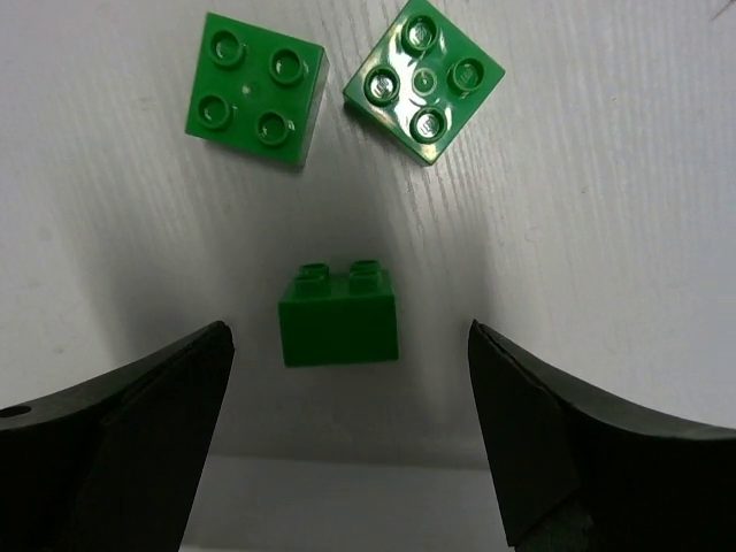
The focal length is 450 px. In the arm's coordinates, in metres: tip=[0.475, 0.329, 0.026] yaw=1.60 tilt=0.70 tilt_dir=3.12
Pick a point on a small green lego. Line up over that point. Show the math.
Small green lego: at (336, 316)
Going straight down, the gripper lands at: (349, 332)
Gap right in the picture: about -0.003 m
Gap up in the picture: about 0.012 m
Picture right, in the arm's axes = (cos(yaw), sin(yaw)) = (cos(1.60), sin(1.60)) = (-0.029, 1.000)
Picture up, in the arm's axes = (-sin(yaw), cos(yaw)) = (-1.000, -0.029)
Move = gap right * picture right + gap up * picture up = -0.003 * (-0.029, 1.000) + 0.012 * (-1.000, -0.029) = (-0.012, -0.003) m
Goal = tip + move = (0.475, 0.329) + (-0.012, -0.003) = (0.463, 0.326) m
Length of the move = sqrt((-0.012)^2 + (-0.003)^2) = 0.012 m
Lined up before moving (within 0.02 m)? 0.012 < 0.02, so yes
